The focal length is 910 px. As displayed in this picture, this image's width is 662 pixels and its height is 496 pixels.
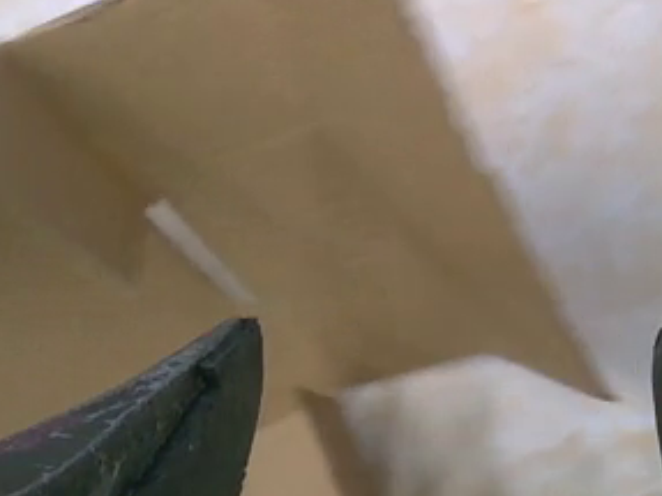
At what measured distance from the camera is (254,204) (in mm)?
275

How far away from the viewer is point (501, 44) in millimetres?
405

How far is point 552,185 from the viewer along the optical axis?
1.210 ft

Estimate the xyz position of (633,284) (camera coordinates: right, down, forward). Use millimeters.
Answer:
(117, 14, 339)

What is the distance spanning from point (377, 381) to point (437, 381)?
24 millimetres

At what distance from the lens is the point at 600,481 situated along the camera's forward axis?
0.318 metres

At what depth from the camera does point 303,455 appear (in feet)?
1.199

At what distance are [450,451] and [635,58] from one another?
0.600 ft

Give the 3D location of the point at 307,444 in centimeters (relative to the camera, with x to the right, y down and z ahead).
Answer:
(-0.8, 7.8, 36.6)

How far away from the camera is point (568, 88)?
1.255 feet

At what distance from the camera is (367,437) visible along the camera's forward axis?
363mm

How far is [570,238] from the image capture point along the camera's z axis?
35.7cm

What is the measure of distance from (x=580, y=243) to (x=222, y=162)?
0.161 m

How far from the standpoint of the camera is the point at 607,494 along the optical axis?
0.315m

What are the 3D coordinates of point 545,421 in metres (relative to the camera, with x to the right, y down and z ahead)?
(0.081, 0.065, 0.335)
